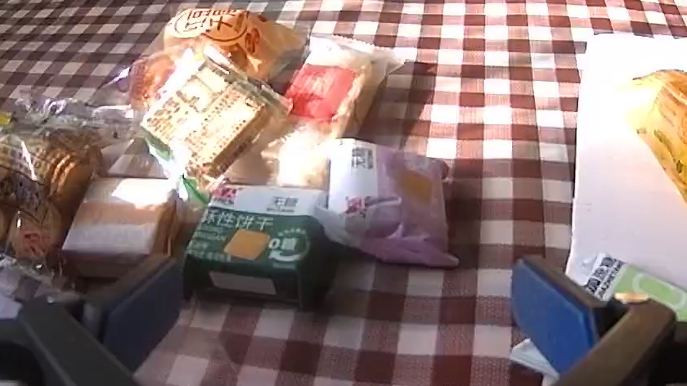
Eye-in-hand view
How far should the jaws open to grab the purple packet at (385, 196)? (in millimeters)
~50 mm
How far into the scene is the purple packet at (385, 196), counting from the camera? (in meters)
~0.247 m
